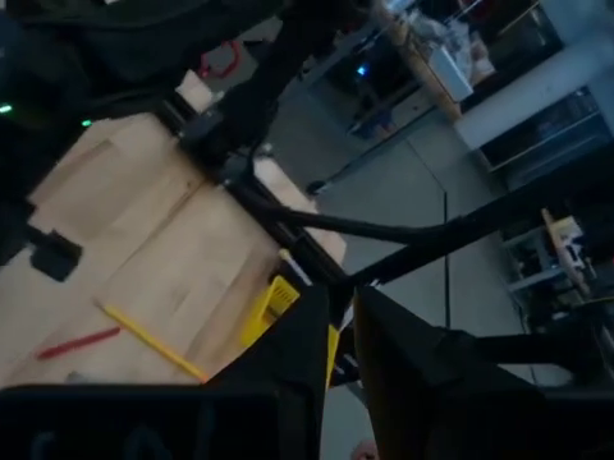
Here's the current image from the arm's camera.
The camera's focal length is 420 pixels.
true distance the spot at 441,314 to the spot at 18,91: 340.8 centimeters
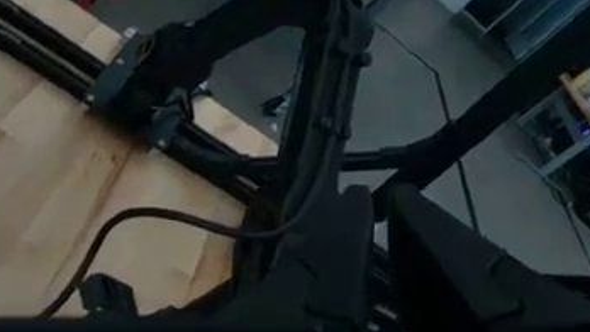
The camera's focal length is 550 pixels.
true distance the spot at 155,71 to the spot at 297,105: 33.4 centimeters
